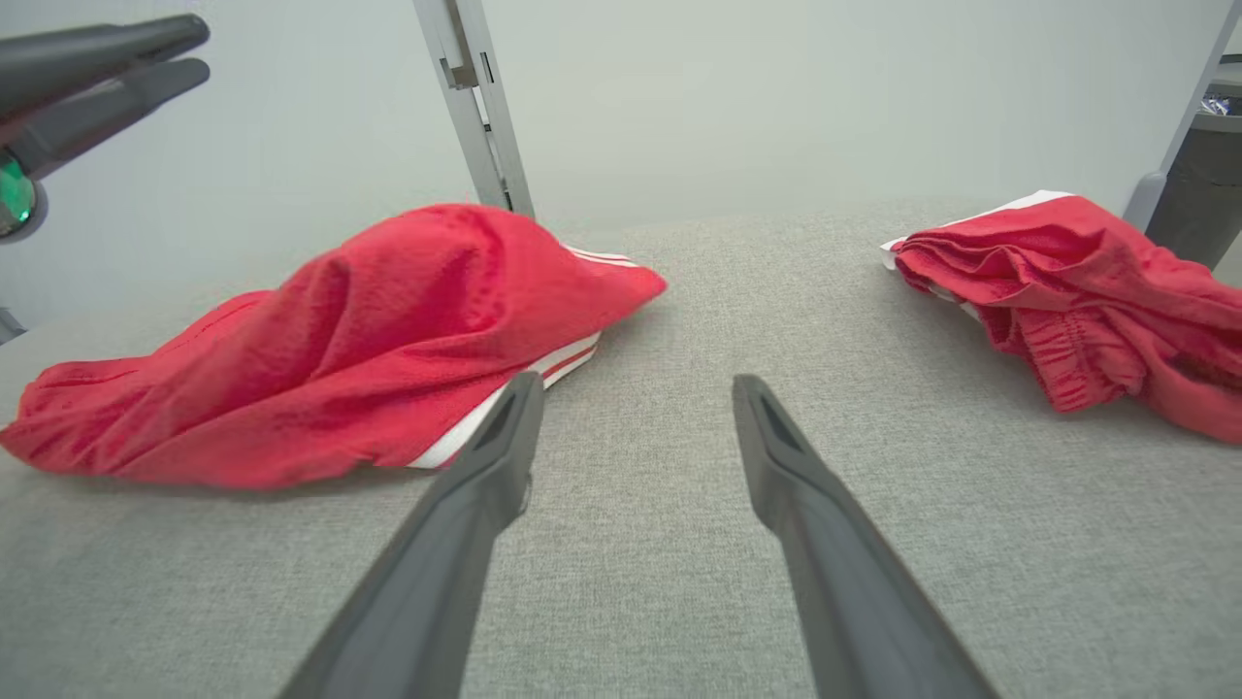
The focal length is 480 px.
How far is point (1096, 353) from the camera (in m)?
0.181
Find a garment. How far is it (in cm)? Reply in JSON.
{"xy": [338, 375], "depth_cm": 21.3}
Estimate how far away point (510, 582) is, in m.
0.181
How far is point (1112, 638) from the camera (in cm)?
14.2
